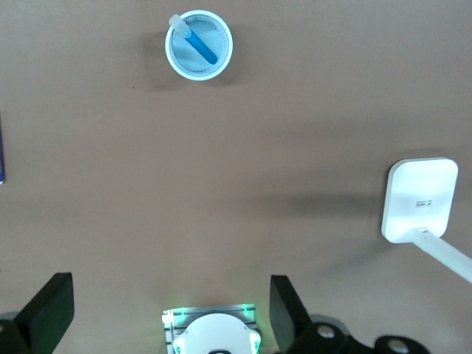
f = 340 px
[request] Fingertips to the bright blue marker at (180, 26): how far in centimetres? Reply in plain English.
[reply] Around 35.8cm to the bright blue marker at (180, 26).
